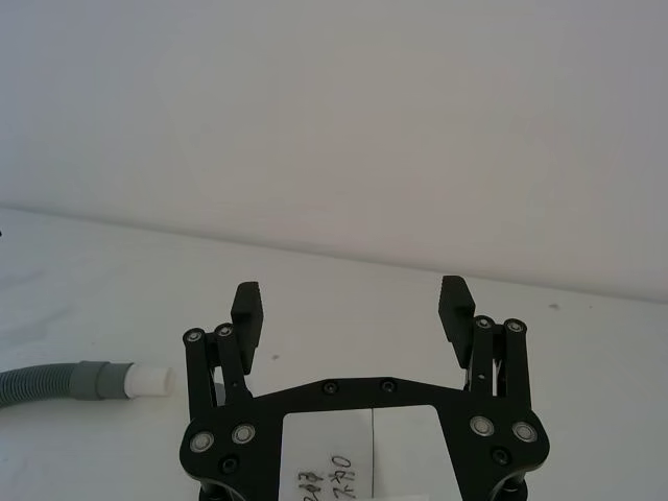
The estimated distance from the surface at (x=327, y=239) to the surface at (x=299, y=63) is 0.184 m.
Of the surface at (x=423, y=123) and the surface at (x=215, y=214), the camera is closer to the surface at (x=423, y=123).
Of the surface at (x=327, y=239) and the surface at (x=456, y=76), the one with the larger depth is the surface at (x=327, y=239).
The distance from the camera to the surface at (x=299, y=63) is 0.369 m.
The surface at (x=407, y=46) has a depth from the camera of 0.337 m.
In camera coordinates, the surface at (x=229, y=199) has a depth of 0.477 m.
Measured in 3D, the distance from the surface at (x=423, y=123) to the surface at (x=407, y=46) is 0.065 m.
